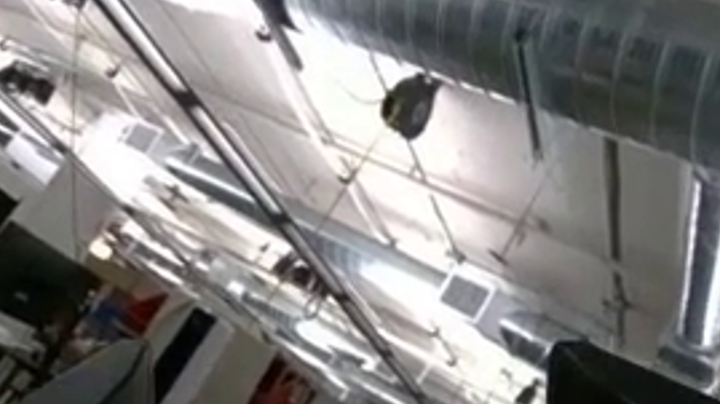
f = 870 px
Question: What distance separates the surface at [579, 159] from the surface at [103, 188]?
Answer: 2.78 m

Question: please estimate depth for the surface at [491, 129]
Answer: 3.96 m

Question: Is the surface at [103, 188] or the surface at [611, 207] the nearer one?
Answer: The surface at [611, 207]

